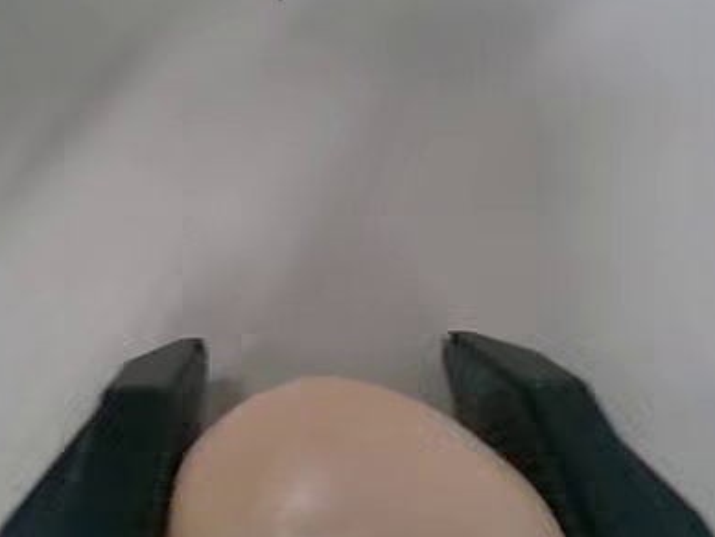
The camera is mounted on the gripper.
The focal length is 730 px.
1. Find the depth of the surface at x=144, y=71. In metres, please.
The depth of the surface at x=144, y=71 is 0.137m.
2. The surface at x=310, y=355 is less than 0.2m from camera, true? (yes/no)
yes
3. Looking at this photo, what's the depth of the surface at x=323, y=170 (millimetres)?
Looking through the camera, the surface at x=323, y=170 is about 122mm away.
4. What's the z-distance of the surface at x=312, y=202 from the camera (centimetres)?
Seen from the camera, the surface at x=312, y=202 lies at a depth of 11.8cm.
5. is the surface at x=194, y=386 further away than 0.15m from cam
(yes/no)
no
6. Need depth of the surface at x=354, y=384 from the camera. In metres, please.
The estimated depth of the surface at x=354, y=384 from the camera is 0.072m.
